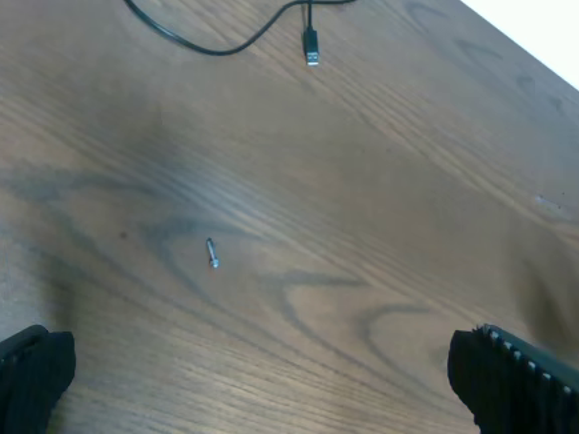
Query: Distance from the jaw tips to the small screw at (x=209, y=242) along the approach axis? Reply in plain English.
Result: The fingertips would draw level with the small screw at (x=209, y=242) after a forward move of 234 mm.
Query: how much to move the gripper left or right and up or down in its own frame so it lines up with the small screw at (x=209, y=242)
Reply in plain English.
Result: Aligning the claw with the small screw at (x=209, y=242) in the gripper's frame takes 43 mm left and 121 mm down.
